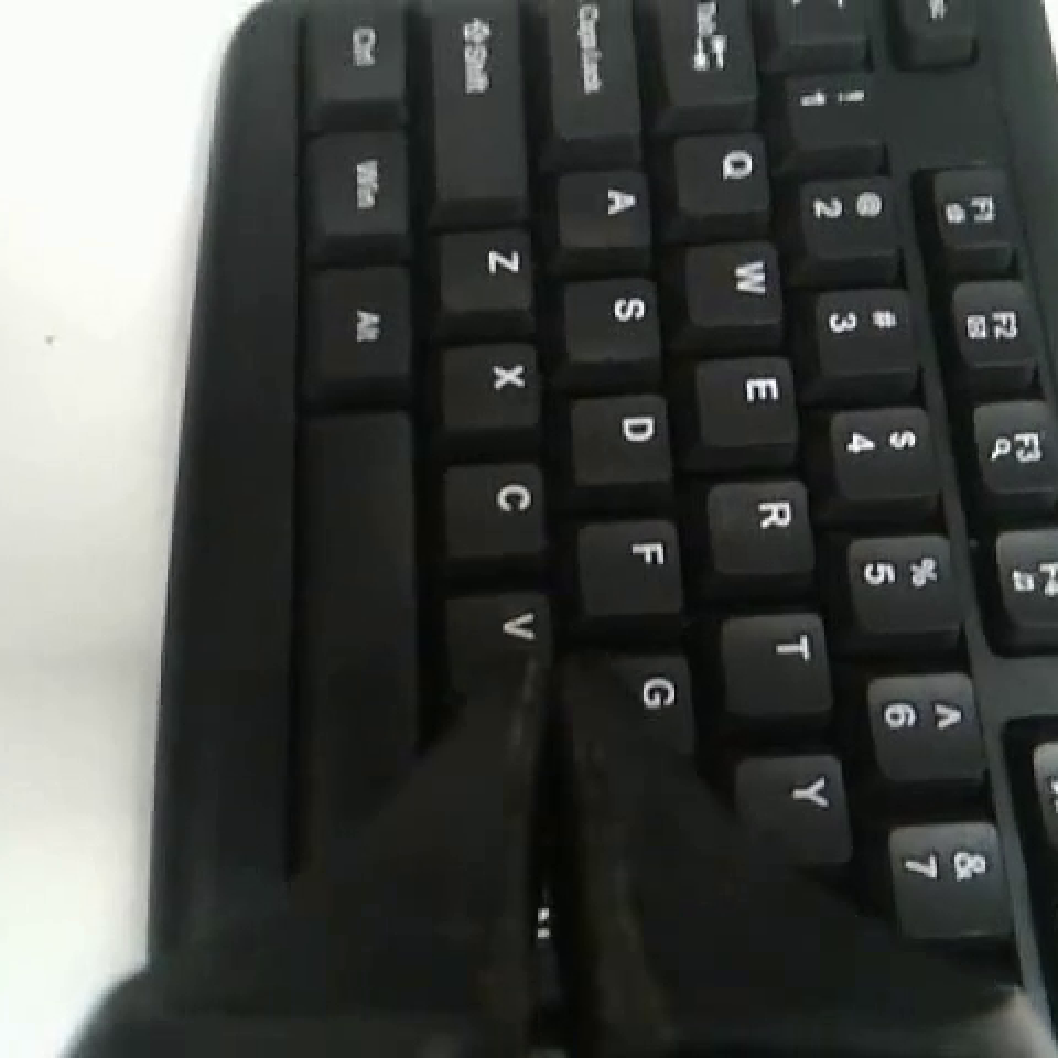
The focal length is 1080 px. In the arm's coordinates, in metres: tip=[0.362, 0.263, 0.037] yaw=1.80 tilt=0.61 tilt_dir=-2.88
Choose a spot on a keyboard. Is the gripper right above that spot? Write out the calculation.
Keyboard: pixel (653, 336)
Going straight down, the gripper lands at: (548, 784)
Error right in the picture ~ 0.014 m
Error up in the picture ~ 0.065 m
Picture right, in the arm's axes = (cos(yaw), sin(yaw)) = (cos(1.80), sin(1.80)) = (-0.227, 0.974)
Picture up, in the arm's axes = (-sin(yaw), cos(yaw)) = (-0.974, -0.227)
Move = error right * picture right + error up * picture up = 0.014 * (-0.227, 0.974) + 0.065 * (-0.974, -0.227) = (-0.066, -0.001) m
New position = tip + move = (0.362, 0.263) + (-0.066, -0.001) = (0.296, 0.262) m
Length of the move = sqrt((-0.066)**2 + (-0.001)**2) = 0.066 m
Lined up (within 0.02 m)? 0.066 >= 0.02, so no
